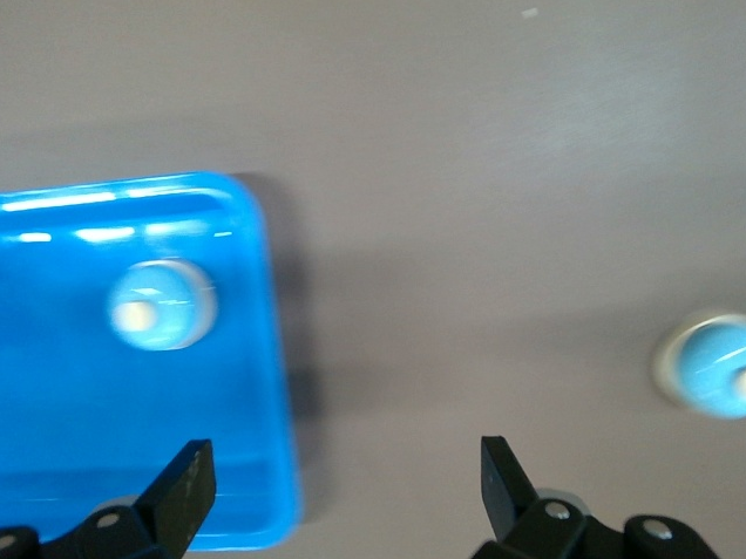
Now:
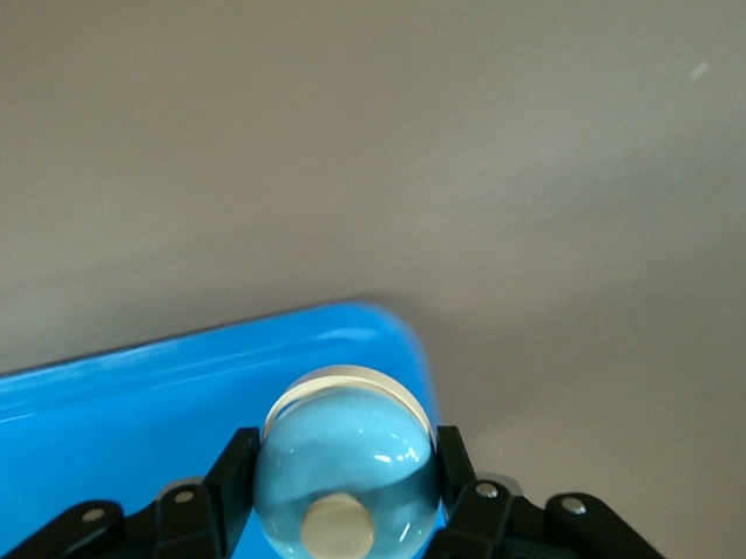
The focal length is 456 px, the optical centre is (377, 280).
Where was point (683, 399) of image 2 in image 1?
[487, 289]
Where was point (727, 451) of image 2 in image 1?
[518, 337]
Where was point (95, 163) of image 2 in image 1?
[57, 49]
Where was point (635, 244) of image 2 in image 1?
[460, 155]
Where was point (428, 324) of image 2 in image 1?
[288, 200]
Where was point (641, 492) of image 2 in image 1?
[443, 358]
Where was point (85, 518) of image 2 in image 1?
on the gripper
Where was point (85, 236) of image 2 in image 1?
[49, 105]
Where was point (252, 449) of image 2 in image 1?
on the gripper
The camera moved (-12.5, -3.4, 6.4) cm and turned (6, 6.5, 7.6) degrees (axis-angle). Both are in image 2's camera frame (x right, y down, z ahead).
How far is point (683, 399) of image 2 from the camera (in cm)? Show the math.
Match in image 1: (487, 289)
Lens distortion: small
With the camera's turn undone = (487, 289) rotated by (-6, -6.5, -7.6) degrees = (437, 325)
Disparity in x = 437 - 683 = -246 px
Pixels from centre = 437 - 377 = 60 px
Depth = (focal length × move right - pixels from centre × move ahead) / disparity = (456 × (-12.5) - 60 × 6.4) / (-246) = (-5700 - 384) / (-246) = -6084 / (-246) = 24.7 cm
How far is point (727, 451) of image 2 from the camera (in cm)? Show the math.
Match in image 1: (518, 337)
Lens distortion: small
With the camera's turn undone = (518, 337) rotated by (-6, -6.5, -7.6) degrees = (474, 368)
Disparity in x = 474 - 727 = -253 px
Pixels from centre = 474 - 377 = 97 px
Depth = (focal length × move right - pixels from centre × move ahead) / disparity = (456 × (-12.5) - 97 × 6.4) / (-253) = (-5700 - 620.8) / (-253) = -6320.8 / (-253) = 25.0 cm
